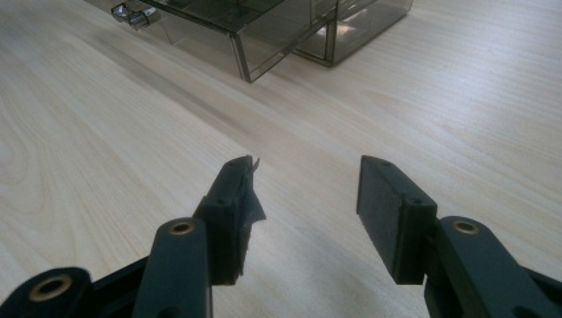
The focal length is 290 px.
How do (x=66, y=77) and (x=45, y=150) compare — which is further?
(x=66, y=77)

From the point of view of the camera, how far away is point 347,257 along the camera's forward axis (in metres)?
0.127

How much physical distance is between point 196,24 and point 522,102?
20.6 centimetres

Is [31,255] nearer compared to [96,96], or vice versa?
[31,255]

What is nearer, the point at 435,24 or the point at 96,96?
the point at 96,96

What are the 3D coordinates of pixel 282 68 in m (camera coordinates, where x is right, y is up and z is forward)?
(0.003, 0.072, 0.225)

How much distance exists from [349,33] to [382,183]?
6.34 inches

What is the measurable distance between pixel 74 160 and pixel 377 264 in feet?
0.595

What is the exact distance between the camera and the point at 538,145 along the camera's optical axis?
0.526ft

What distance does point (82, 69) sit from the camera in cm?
24.5

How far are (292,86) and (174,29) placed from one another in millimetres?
86

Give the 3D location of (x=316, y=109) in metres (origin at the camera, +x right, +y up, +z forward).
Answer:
(0.024, 0.034, 0.192)

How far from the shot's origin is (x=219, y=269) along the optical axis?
0.243 ft

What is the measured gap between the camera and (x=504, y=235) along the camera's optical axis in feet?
0.423

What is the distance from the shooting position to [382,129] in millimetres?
176

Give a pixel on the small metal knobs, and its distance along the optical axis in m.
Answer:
(129, 15), 0.187 m

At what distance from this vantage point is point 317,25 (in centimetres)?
17.8

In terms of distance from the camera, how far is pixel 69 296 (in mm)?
50
